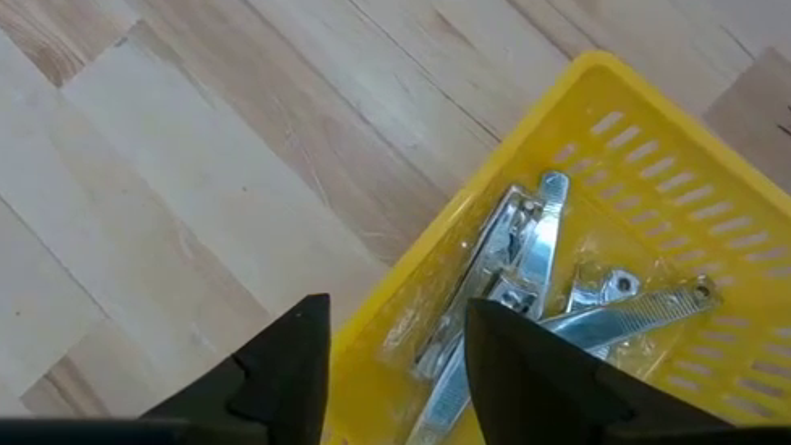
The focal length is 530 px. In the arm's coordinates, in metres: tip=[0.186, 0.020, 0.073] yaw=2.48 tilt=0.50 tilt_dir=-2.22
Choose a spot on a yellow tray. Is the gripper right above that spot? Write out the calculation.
Yellow tray: at (762, 361)
Going straight down, the gripper lands at: (387, 310)
Offset right in the picture ≈ 0.121 m
Offset up in the picture ≈ -0.016 m
Picture right, in the arm's axes = (cos(yaw), sin(yaw)) = (cos(2.48), sin(2.48)) = (-0.789, 0.614)
Picture up, in the arm's axes = (-sin(yaw), cos(yaw)) = (-0.614, -0.789)
Move = offset right × picture right + offset up × picture up = 0.121 × (-0.789, 0.614) + (-0.016) × (-0.614, -0.789) = (-0.086, 0.087) m
New position = tip + move = (0.186, 0.020) + (-0.086, 0.087) = (0.100, 0.107) m
Length of the move = √((-0.086)² + 0.087²) = 0.122 m
Lined up (within 0.02 m)? 0.122 ≥ 0.02, so no
